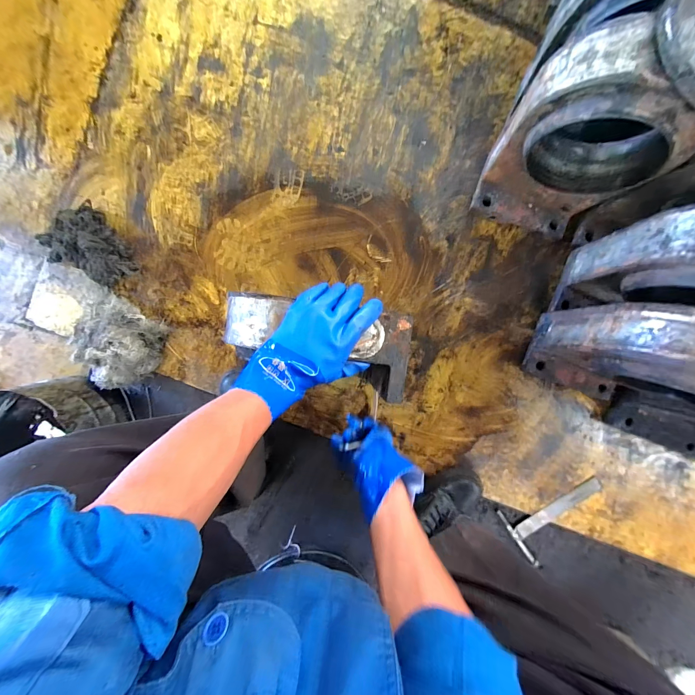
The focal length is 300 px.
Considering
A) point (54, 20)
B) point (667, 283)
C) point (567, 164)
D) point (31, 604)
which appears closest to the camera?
point (31, 604)

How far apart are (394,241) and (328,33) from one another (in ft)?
1.51

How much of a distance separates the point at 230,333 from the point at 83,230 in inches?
17.39

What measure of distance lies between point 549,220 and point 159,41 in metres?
0.91

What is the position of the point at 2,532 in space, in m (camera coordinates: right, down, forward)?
(-0.173, 0.093, 0.148)

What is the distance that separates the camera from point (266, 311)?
1.437 ft

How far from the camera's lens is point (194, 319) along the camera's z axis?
664 mm

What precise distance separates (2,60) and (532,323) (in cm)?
126.2

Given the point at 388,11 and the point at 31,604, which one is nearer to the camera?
the point at 31,604

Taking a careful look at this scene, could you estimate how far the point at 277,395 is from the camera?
0.37 m

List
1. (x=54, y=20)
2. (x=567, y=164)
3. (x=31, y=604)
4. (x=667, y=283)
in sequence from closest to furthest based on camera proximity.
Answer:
(x=31, y=604), (x=667, y=283), (x=567, y=164), (x=54, y=20)

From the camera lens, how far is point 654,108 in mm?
355

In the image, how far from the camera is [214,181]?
650 millimetres

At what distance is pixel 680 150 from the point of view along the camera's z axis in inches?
15.83

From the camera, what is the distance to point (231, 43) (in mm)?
635

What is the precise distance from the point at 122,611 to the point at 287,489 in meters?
0.56

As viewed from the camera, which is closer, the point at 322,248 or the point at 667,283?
the point at 667,283

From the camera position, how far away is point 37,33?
63.0 centimetres

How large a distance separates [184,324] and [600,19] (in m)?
0.85

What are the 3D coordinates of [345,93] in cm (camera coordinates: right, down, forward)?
(-0.5, -54.8, 63.9)

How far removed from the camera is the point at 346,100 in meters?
0.64

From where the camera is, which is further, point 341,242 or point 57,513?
point 341,242

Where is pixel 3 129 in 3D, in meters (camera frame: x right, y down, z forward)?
(-0.740, -0.471, 0.638)
